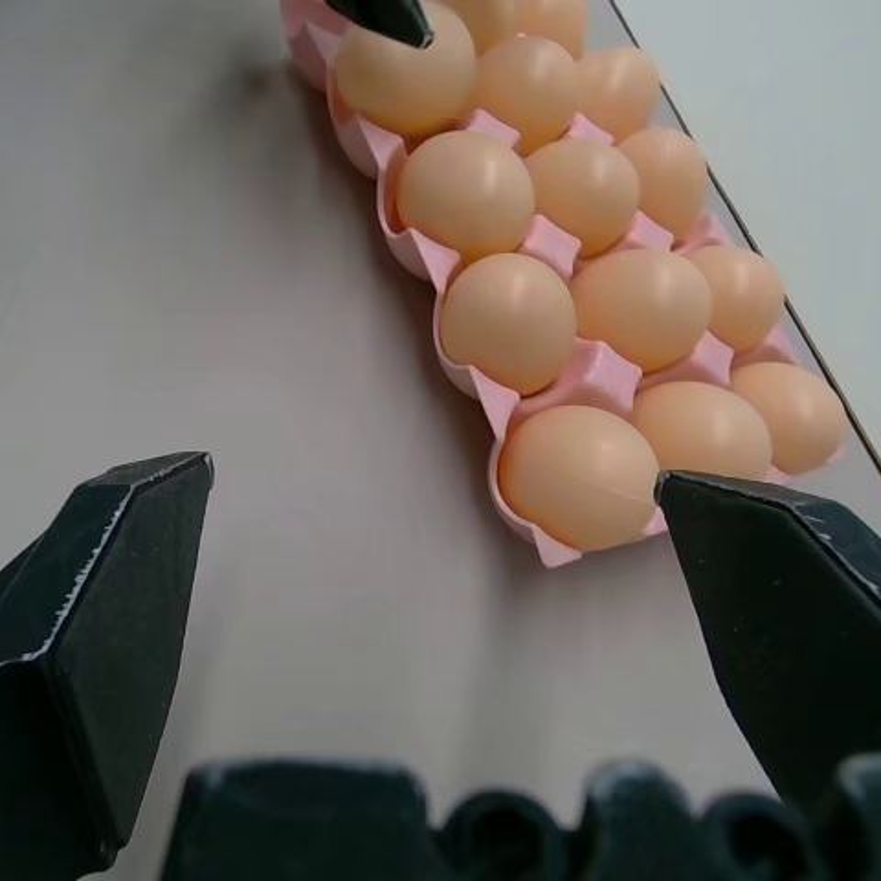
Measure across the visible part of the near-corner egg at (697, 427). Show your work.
Actual size ≈ 4.1 cm
Opposite edges: (632, 420), (770, 436)
Size in the image = sqrt((770 - 632)^2 + (436 - 420)^2) = 139 px
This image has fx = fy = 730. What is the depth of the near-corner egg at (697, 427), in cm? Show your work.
Distance = focal length * actual size / size in the image = 730 * 4.1 / 139 = 21.5 cm
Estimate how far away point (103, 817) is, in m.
0.065
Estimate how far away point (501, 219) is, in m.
0.212
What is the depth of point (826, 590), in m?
0.068
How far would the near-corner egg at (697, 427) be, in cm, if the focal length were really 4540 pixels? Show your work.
Distance = focal length * actual size / size in the image = 4540 * 4.1 / 139 = 133.9 cm
